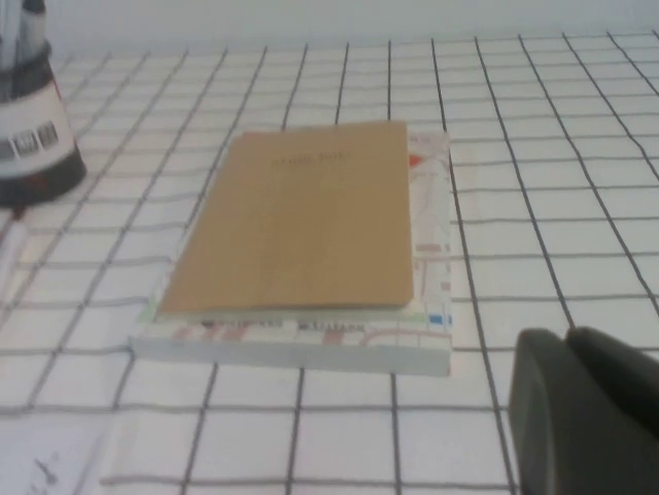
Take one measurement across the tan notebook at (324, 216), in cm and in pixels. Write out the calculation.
Actual size ≈ 14.0 cm
Opposite edges: (197, 222), (409, 213)
Apparent size = √((409 - 197)² + (222 - 213)²) = 212 px
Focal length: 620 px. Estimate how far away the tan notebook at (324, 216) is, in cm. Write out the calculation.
Depth = focal length · actual size / apparent size = 620 · 14.0 / 212 = 40.9 cm
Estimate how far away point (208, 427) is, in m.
0.309
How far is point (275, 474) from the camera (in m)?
0.284
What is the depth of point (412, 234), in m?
0.393
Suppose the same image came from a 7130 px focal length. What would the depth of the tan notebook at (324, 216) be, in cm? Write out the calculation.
Depth = focal length · actual size / apparent size = 7130 · 14.0 / 212 = 470.8 cm
